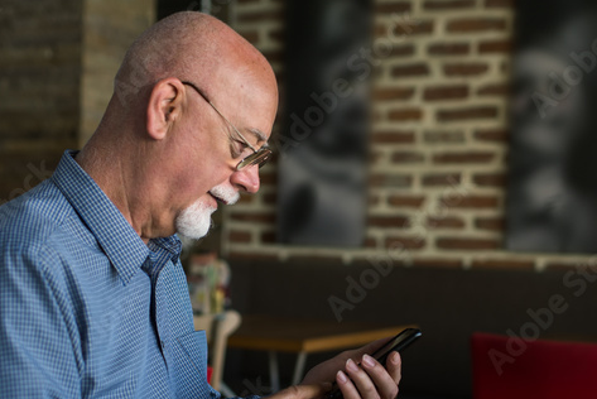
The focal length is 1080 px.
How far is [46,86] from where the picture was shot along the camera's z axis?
466cm

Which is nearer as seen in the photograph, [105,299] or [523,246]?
[105,299]

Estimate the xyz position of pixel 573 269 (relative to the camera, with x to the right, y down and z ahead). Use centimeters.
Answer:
(120, 31, 476)

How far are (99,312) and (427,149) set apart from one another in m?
3.93

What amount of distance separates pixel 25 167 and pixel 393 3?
6.14 ft

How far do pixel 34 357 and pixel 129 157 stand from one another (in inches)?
15.0

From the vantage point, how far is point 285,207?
5284 mm

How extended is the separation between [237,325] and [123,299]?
230 centimetres

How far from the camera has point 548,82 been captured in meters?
4.85

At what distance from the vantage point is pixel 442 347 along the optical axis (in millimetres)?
4740

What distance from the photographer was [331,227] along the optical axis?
17.1 feet

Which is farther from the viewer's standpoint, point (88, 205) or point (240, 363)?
point (240, 363)

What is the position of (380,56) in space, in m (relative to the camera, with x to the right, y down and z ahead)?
(0.39, -0.67, 5.21)

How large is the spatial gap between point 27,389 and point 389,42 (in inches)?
167

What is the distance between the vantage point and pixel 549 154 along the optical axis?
4.82 m

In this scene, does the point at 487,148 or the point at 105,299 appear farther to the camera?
the point at 487,148

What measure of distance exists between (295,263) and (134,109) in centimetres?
369

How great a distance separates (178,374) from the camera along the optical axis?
1605mm

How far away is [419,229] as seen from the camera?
5084 millimetres

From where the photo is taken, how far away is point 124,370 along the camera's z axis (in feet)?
4.32

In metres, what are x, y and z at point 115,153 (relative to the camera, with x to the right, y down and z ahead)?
(-0.25, -0.06, 1.45)
